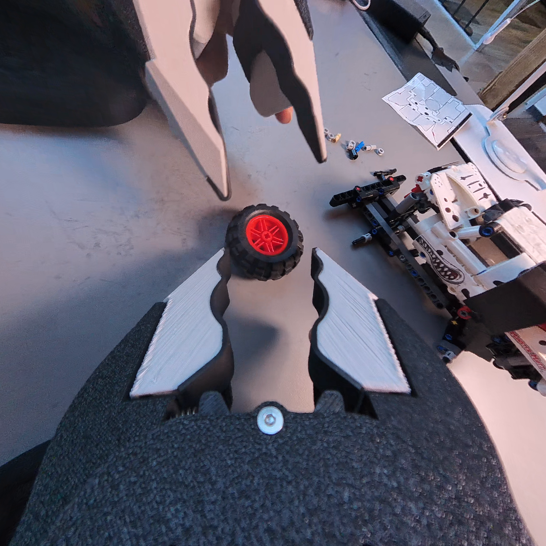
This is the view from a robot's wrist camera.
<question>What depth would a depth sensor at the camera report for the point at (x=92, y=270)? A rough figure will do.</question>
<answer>Around 14 cm.</answer>
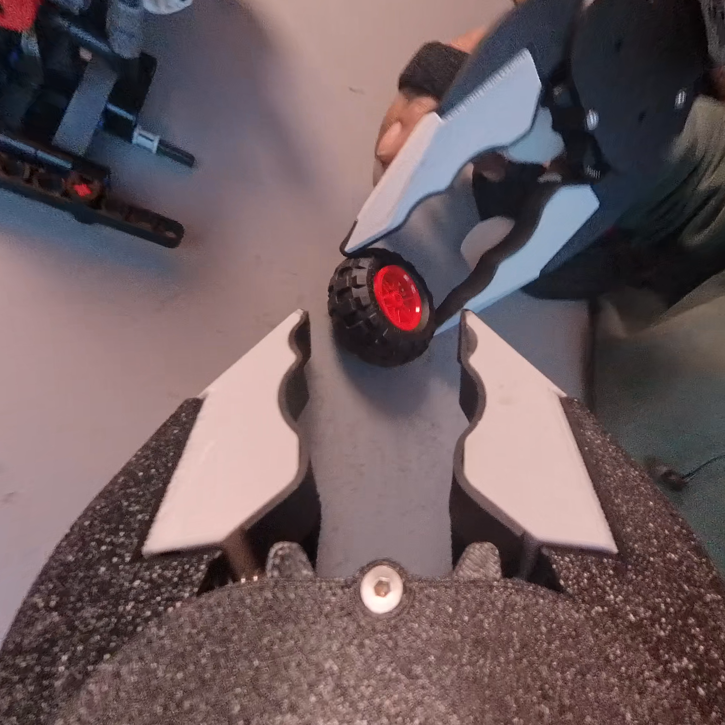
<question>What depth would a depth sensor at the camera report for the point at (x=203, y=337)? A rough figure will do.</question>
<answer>Around 15 cm.</answer>
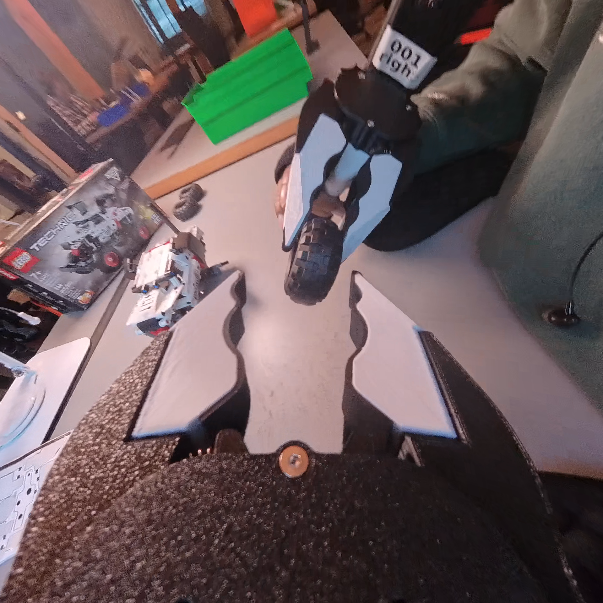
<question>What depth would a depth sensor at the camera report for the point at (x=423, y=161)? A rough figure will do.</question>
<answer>Around 29 cm.</answer>
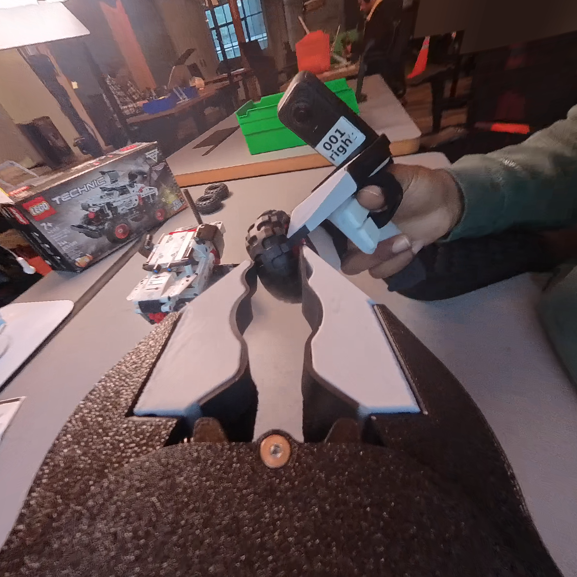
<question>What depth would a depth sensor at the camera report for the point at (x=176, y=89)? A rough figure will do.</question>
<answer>Around 290 cm.</answer>
